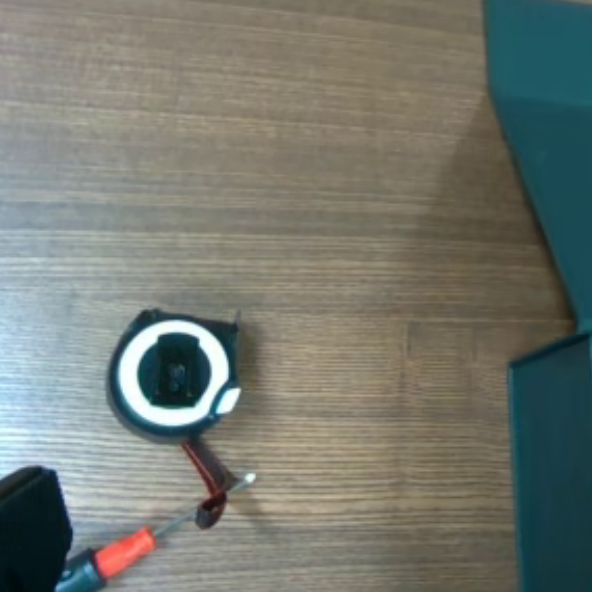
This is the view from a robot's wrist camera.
Q1. If the photo were flipped upside down, which of the red-handled screwdriver at pixel [94, 563] or the tape measure at pixel [173, 385] would end up nearer the bottom edge?
A1. the tape measure

Q2. Using the usual image convention with the origin at the top-left corner, which has a greater row index: the red-handled screwdriver at pixel [94, 563] or the tape measure at pixel [173, 385]?
A2. the red-handled screwdriver

Q3. Which direction, right or left, would you tug the tape measure at pixel [173, 385] to get it nearer the middle of the image?
A3. right

